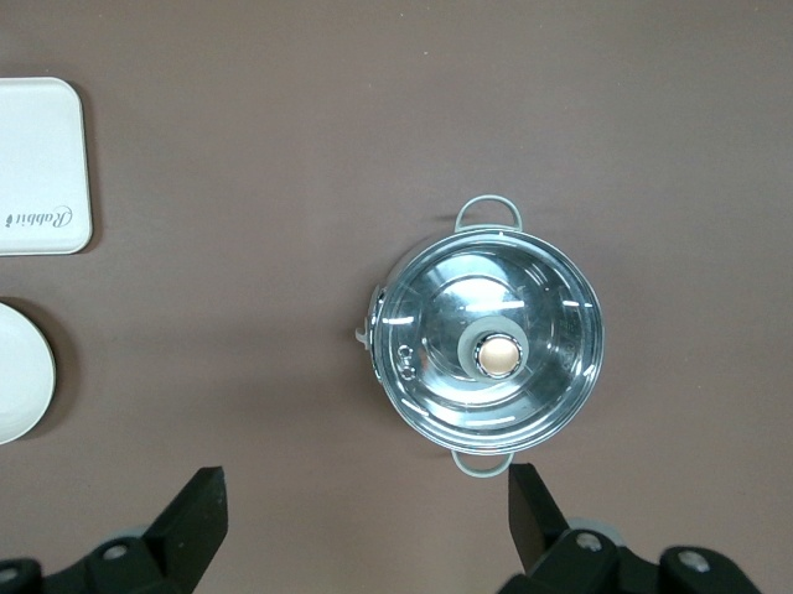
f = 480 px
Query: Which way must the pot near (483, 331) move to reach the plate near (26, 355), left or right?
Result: Left
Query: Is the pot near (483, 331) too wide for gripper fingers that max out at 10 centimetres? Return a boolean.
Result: True
